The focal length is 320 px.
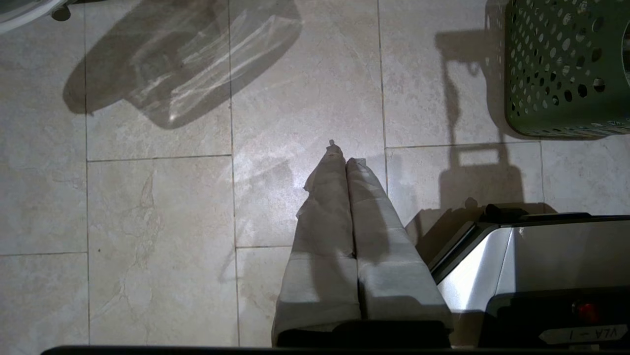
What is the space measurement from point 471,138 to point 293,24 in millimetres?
471

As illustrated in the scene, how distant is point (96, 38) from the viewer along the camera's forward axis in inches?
29.00

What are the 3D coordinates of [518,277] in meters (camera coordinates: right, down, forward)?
(0.282, 0.135, 0.441)

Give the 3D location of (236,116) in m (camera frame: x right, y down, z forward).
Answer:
(-0.176, -0.144, 0.720)

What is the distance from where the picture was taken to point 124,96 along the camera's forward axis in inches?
28.74

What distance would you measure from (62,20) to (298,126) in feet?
1.966

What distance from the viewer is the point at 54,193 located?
2.390ft

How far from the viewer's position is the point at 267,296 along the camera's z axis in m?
0.704

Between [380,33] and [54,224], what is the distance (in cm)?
85.6

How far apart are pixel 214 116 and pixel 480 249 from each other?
0.586 m

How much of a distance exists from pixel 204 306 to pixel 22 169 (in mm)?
526

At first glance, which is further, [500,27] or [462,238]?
[500,27]

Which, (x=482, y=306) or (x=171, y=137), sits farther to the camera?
(x=171, y=137)

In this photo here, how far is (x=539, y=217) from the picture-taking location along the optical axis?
1.617ft

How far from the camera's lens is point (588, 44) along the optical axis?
447 millimetres

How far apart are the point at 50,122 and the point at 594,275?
1.072m

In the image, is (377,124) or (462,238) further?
(377,124)

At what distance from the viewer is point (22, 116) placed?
73.7 cm

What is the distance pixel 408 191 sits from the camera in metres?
0.702

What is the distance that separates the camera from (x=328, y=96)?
2.346 ft

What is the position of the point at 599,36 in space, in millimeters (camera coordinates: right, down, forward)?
(379, -190, 424)
